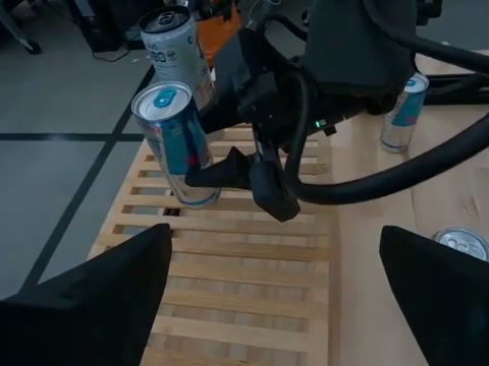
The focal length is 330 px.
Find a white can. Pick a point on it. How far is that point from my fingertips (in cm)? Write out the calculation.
Where the fingertips would meet: pixel (285, 243), depth ≈ 11.0 cm
White can: pixel (167, 25), depth ≈ 32.3 cm
Forward = object depth − fingertip depth = 32.3 − 11.0 = 21.3 cm
Right of the fingertips ≈ -9.6 cm
Down from the fingertips ≈ -17.7 cm
Straight-line distance = √(forward² + right² + down²) = √(21.3² + (-9.6)² + (-17.7)²) = 29.3 cm
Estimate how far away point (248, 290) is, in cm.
30.6
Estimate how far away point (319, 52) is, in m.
0.196
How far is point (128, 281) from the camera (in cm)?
7.5
